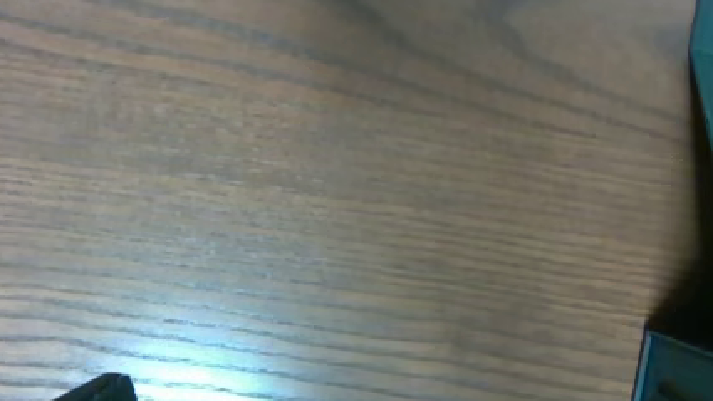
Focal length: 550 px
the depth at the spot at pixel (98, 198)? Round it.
11 in.
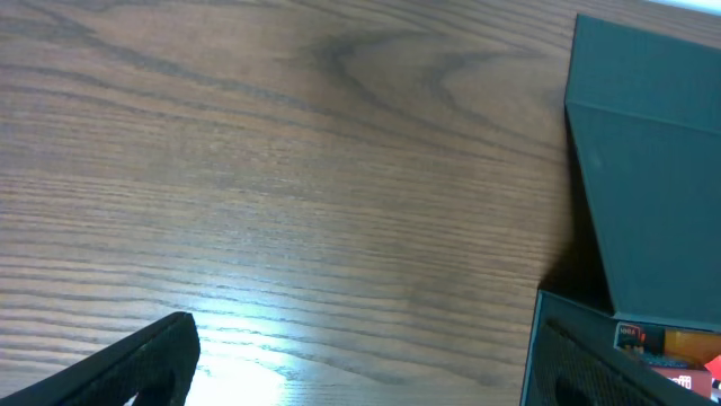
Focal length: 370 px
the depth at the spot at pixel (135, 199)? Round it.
11 in.
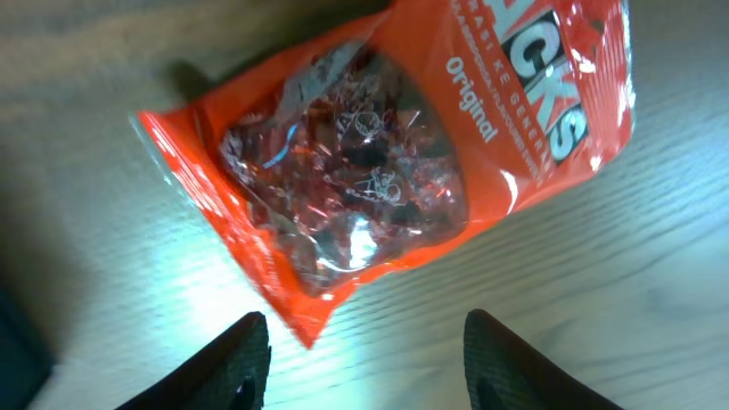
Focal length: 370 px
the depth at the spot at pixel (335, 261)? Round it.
5 in.
